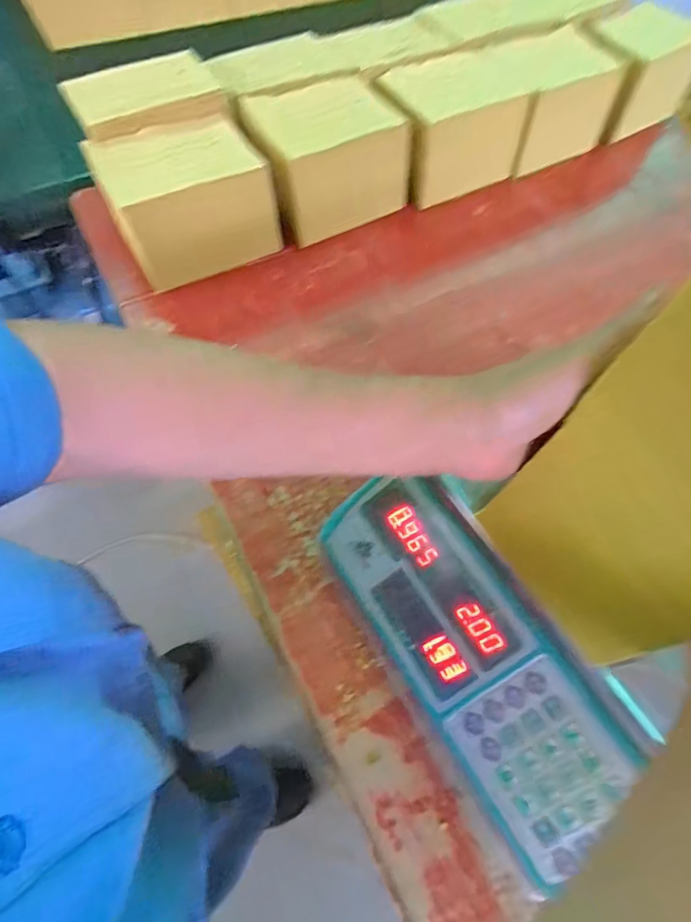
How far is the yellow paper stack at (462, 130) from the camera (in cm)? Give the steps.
Edge pixels: (482, 51), (419, 208)
Real size ≈ 23.3 cm
Size in the image = √((482 - 419)² + (208 - 51)²) = 169 px
Focal length ≈ 500 px
Depth = focal length × real size / size in the image = 500 × 23.3 / 169 = 68.9 cm
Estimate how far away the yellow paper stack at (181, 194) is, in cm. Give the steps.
Edge pixels: (114, 219), (267, 166)
Real size ≈ 19.3 cm
Size in the image = √((267 - 114)² + (219 - 166)²) = 162 px
Depth = focal length × real size / size in the image = 500 × 19.3 / 162 = 59.6 cm
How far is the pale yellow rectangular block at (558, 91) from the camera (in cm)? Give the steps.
Edge pixels: (553, 30), (575, 157)
Real size ≈ 19.0 cm
Size in the image = √((575 - 553)² + (157 - 30)²) = 129 px
Depth = focal length × real size / size in the image = 500 × 19.0 / 129 = 73.6 cm
